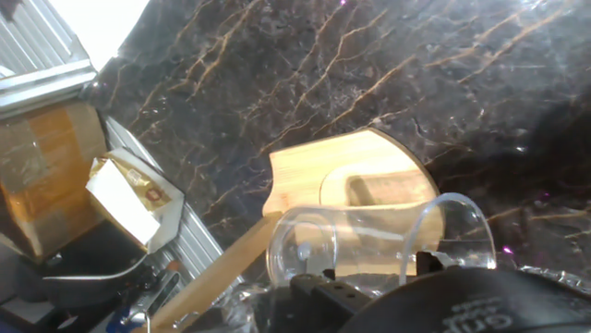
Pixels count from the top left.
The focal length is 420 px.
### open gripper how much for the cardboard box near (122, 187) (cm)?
8.1 centimetres.

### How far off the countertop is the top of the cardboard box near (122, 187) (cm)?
6.6 centimetres.

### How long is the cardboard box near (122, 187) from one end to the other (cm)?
14.0 centimetres.

